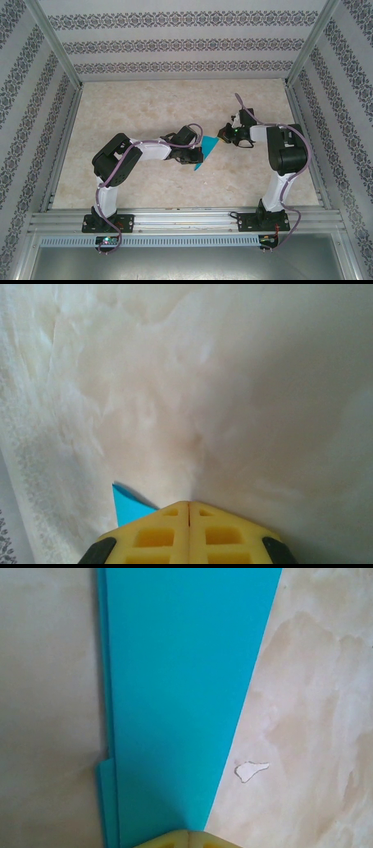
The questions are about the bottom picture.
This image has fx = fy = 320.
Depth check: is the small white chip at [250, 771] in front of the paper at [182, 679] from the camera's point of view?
no
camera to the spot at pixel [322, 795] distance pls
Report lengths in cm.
Its depth is about 13.8 cm.
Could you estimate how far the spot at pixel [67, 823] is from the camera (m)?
0.071 m, roughly.
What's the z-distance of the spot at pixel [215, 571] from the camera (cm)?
Looks like 8.4 cm.
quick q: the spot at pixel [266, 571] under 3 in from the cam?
no
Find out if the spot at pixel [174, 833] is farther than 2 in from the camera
yes
